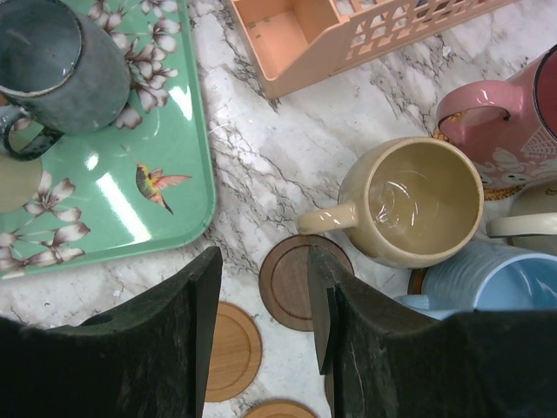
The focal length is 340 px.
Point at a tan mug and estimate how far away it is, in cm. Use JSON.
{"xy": [413, 205], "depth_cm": 31.0}
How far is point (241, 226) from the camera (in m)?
0.33
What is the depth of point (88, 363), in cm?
4.8
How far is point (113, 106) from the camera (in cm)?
29.6
